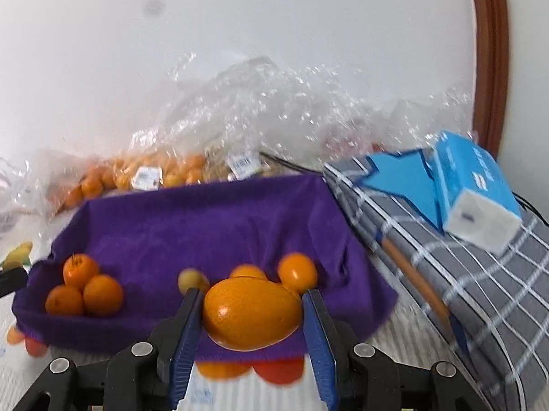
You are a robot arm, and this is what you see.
Question: Across the image, toward the oval orange fruit at 246,312, which way does the small orange at 104,292 need to go? Left or right?
Answer: right

Question: Can you tell me if the oval orange fruit at 246,312 is narrow enough for a gripper that opens to 7 centimeters? (Y/N)
Answer: Y.

Question: Depth relative to the camera, the small orange at 104,292 vs the oval orange fruit at 246,312: closer or farther?
Answer: farther

